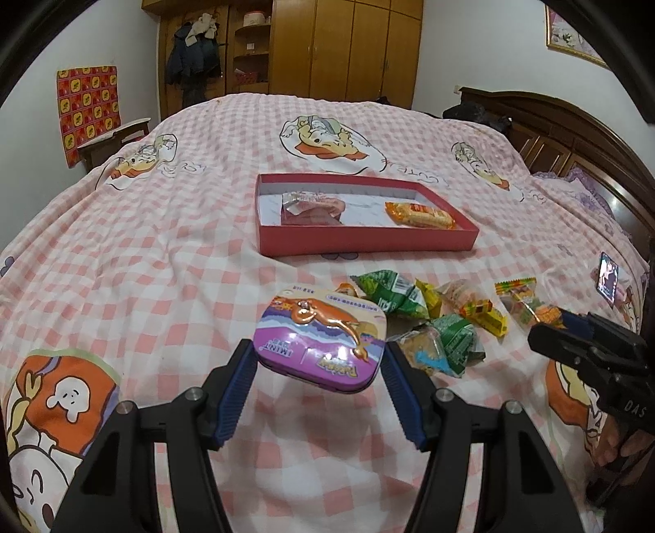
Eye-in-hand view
distance camera the red tray @ [369, 243] Answer: Around 25.8 centimeters.
Which has the lower depth value, the purple mint tin @ [321, 339] or the pink checked bedspread @ [164, 266]? Answer: The purple mint tin.
Please tell me the depth of the pink packet @ [312, 204] as seen from the camera. Answer: Around 26.2 centimeters.
Give the depth of the orange wafer packet @ [420, 213] relative to the camera. Answer: Around 31.9 centimeters.
How long would a straight line from the pink packet @ [312, 204] to the orange wafer packet @ [420, 213] be? Answer: Around 15.9 centimeters.
What depth does the camera see the spot at [518, 190] at? Answer: Around 63.5 centimeters.
